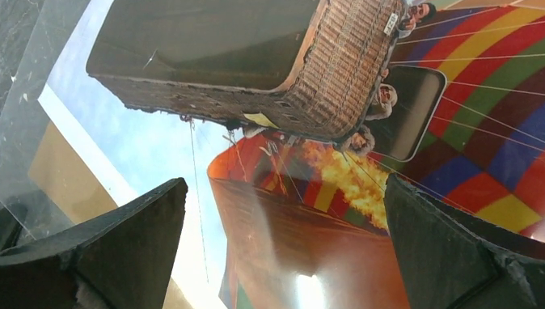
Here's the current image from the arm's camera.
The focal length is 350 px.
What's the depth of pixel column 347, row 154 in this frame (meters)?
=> That's 0.161 m.
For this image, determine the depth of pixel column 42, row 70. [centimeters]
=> Depth: 28.2 cm.
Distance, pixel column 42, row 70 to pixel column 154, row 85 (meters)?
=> 0.129 m
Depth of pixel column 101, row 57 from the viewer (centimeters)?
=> 24.1 cm.
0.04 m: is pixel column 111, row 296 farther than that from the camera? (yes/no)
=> Yes.
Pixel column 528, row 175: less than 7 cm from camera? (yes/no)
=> No.
